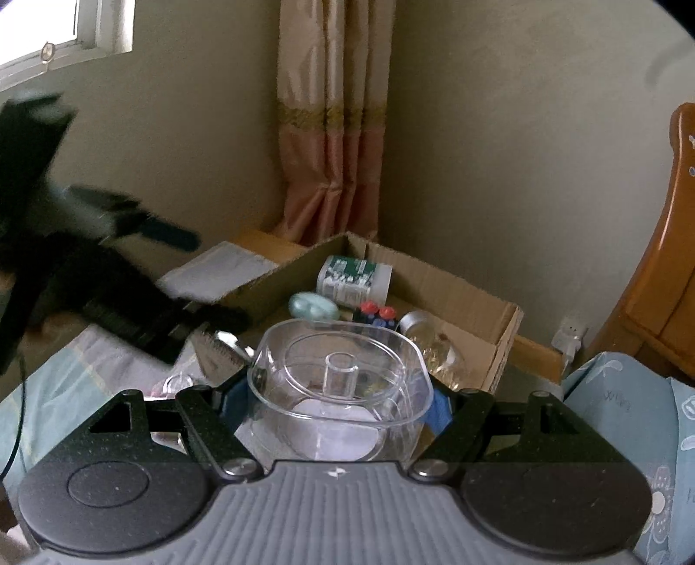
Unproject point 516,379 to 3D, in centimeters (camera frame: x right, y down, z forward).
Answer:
(21.8, 9.9, 34.0)

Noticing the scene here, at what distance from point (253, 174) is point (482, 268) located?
68.2cm

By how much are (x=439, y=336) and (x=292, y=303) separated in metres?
0.166

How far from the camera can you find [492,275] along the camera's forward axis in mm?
870

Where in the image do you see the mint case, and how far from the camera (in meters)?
(314, 305), 0.350 meters

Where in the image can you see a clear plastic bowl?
(341, 391)

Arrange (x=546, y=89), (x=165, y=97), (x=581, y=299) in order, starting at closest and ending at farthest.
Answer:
(x=165, y=97) < (x=546, y=89) < (x=581, y=299)

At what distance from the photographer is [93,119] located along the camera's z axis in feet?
1.210

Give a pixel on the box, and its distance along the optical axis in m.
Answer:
(435,278), 0.379 m

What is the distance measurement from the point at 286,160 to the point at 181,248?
1.827 ft

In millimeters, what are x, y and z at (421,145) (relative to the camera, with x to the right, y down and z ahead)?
(237, -428, 817)

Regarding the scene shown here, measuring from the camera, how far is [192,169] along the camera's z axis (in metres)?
0.589

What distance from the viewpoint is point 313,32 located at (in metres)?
0.463

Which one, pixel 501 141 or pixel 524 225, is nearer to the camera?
pixel 501 141

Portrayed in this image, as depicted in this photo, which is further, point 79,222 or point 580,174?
point 580,174

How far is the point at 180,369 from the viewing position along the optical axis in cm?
31.6

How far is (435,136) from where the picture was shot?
2.558ft

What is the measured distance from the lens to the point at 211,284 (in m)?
0.425

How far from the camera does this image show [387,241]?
3.453 ft

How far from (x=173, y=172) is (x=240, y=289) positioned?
1.360 ft
